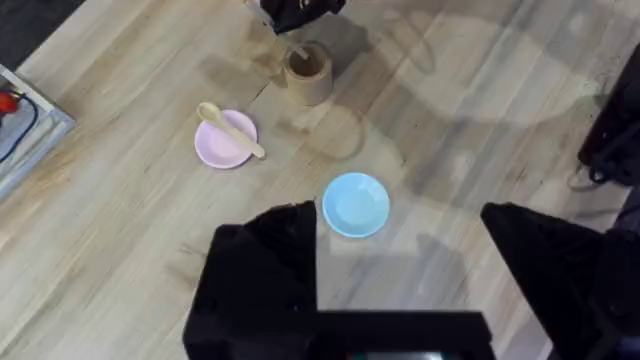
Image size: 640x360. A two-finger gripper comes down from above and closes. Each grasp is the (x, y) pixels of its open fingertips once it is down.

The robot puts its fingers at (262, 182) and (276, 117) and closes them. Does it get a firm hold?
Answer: No

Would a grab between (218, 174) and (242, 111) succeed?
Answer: Yes

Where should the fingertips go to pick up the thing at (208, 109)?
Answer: [[198, 161], [257, 122]]

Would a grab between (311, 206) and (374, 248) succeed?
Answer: No

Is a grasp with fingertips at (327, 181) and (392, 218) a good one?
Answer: Yes

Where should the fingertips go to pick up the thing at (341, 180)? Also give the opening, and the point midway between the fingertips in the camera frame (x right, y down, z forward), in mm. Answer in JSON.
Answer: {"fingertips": [[318, 196], [391, 216]], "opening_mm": 90, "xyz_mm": [46, 27, 438]}

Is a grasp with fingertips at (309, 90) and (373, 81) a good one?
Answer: No

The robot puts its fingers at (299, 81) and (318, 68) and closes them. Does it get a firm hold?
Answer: No

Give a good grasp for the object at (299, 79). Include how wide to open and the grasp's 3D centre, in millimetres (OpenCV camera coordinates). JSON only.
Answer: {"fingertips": [[278, 78], [339, 70]], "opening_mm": 79, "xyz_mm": [-10, -138, 460]}

